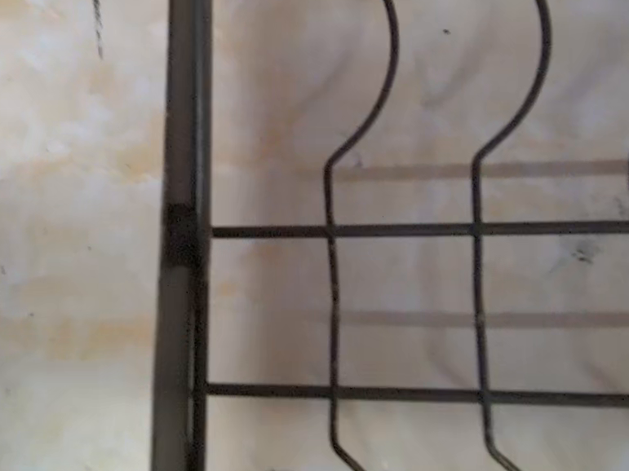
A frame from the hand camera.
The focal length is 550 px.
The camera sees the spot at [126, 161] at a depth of 6.4 in.
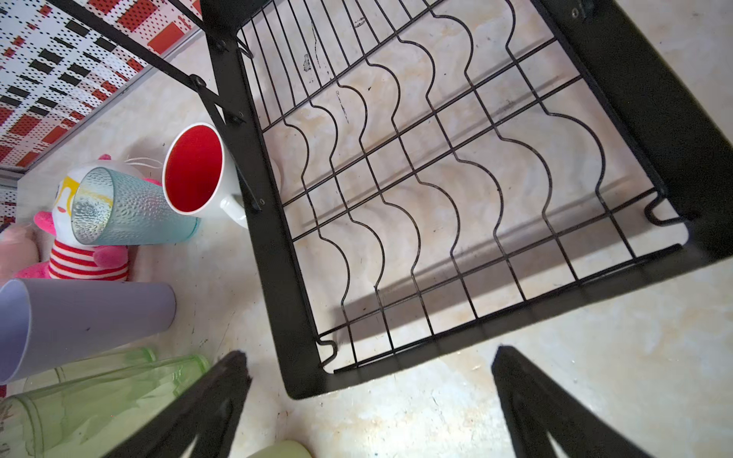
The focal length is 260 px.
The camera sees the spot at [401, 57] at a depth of 9.9 in.
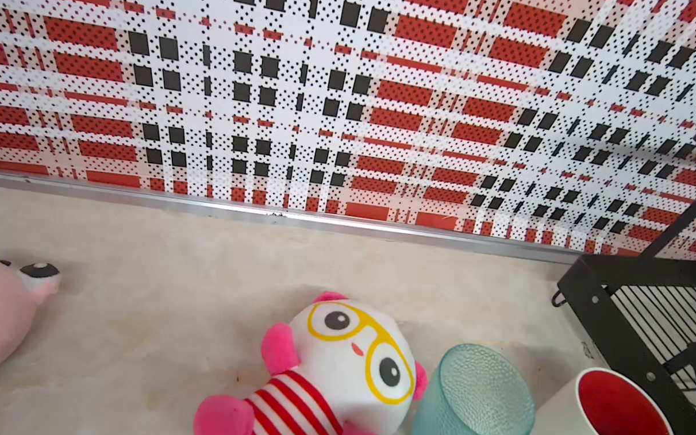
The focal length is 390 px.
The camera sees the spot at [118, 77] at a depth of 17.5 in.
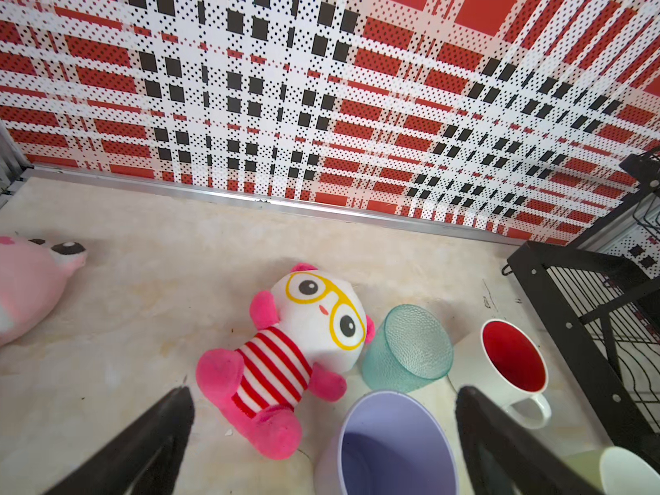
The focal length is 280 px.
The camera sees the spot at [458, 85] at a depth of 17.1 in.
